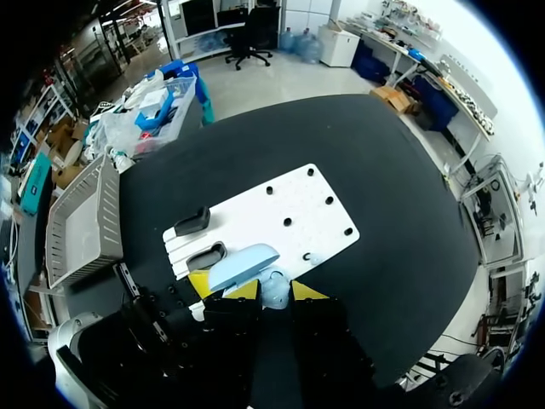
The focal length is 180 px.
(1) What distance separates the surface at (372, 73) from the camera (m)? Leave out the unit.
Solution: 1.695
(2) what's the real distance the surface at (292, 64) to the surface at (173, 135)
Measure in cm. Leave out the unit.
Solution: 229.4
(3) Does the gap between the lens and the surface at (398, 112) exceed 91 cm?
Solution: Yes
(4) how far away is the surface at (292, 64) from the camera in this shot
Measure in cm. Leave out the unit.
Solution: 180.8
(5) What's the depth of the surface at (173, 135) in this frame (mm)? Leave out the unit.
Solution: 470
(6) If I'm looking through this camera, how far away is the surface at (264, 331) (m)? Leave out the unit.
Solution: 0.230
